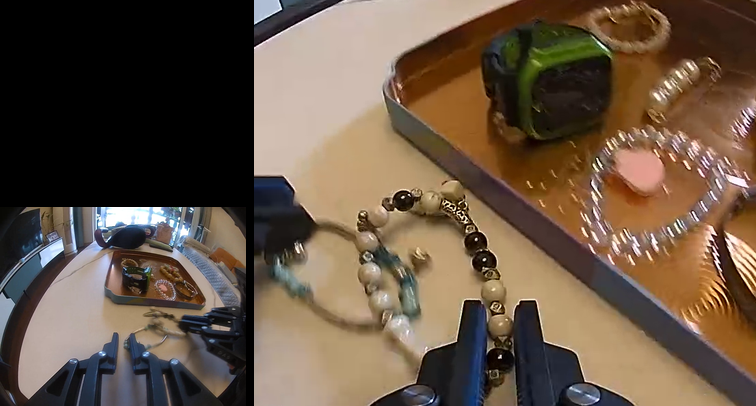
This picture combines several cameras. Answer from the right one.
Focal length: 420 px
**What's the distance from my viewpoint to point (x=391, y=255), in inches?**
Roughly 5.9 in.

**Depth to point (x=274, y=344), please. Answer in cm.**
Point (x=274, y=344) sits about 12.9 cm away.

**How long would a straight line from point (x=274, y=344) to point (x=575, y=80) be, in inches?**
That's roughly 6.1 in.

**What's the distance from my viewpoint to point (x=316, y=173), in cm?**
I'd estimate 18.0 cm.

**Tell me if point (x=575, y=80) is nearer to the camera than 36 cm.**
yes

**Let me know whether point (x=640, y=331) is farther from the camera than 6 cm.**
yes

